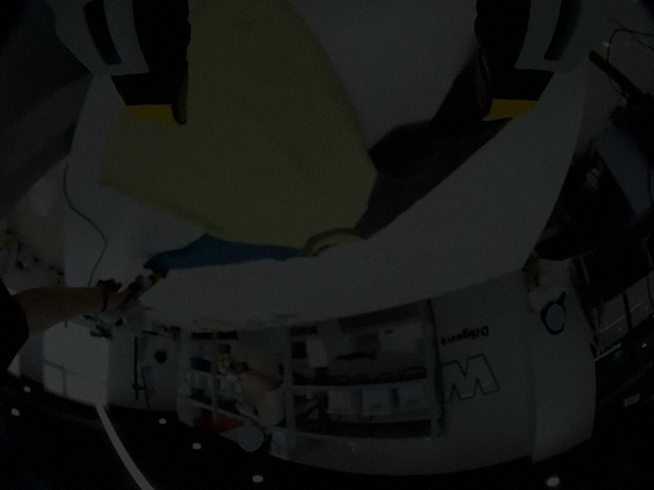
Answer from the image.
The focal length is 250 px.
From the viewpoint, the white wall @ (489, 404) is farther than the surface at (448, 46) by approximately 1.546 m.
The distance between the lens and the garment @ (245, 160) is 0.281 m.
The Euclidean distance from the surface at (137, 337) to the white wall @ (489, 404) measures 3.352 m.
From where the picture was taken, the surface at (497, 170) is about 0.308 m away.
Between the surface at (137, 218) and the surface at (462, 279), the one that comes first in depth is the surface at (137, 218).
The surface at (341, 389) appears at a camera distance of 2.036 m.
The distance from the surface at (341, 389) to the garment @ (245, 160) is 2.296 m.
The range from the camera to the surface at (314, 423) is 2.564 m.
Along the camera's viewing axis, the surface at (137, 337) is 1.543 m out.
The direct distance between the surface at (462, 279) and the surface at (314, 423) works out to 2.865 m.
